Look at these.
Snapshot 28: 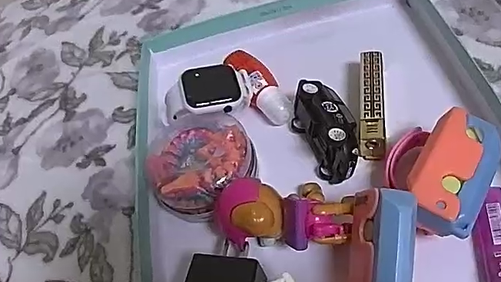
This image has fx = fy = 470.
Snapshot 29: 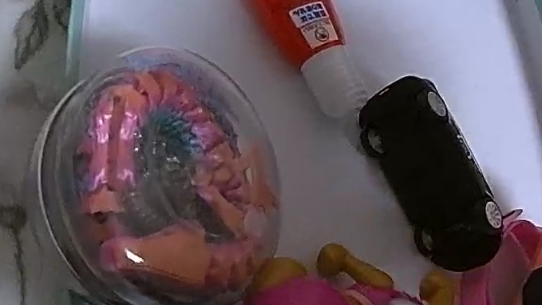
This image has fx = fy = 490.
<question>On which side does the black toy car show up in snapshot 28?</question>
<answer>right</answer>
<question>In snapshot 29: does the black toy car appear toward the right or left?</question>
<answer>right</answer>
